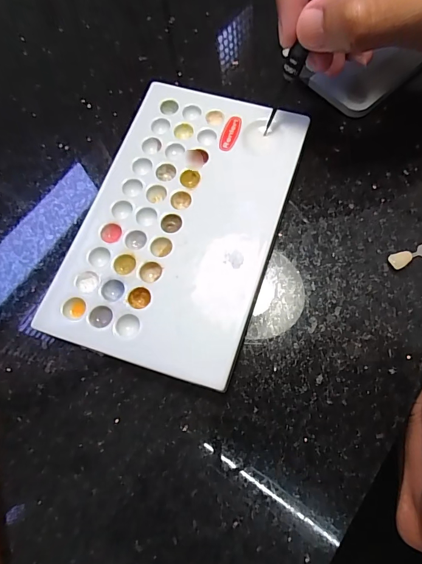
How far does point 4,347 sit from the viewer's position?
18.5 centimetres

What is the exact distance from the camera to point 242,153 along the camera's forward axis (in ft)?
0.66

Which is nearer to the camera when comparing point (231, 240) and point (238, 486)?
point (238, 486)

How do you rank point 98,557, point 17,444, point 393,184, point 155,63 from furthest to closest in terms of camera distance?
point 155,63, point 393,184, point 17,444, point 98,557

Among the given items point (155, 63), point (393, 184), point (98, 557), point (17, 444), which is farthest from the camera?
point (155, 63)

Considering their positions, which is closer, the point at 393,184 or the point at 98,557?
the point at 98,557

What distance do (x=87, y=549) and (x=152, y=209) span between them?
153mm

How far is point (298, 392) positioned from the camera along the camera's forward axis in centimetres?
16.0

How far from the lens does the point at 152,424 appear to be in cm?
16.3

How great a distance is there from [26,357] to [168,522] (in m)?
0.10

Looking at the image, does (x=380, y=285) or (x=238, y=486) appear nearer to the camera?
(x=238, y=486)

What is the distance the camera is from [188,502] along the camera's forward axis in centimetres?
14.8

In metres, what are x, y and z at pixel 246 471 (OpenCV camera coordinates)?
(0.016, 0.080, 0.149)

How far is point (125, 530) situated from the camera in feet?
0.48

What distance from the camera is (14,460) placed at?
164 millimetres

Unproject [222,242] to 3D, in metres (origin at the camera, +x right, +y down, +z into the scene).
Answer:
(0.007, -0.019, 0.181)

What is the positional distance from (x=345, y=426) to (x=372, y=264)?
0.264 ft

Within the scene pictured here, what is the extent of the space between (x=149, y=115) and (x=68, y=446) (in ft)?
0.57

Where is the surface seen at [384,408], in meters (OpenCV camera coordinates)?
(0.078, 0.056, 0.152)

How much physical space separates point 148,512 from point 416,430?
121mm

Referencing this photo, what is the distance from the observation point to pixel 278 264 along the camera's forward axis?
0.18m

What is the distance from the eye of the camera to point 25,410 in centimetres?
17.2

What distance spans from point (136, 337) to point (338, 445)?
101mm
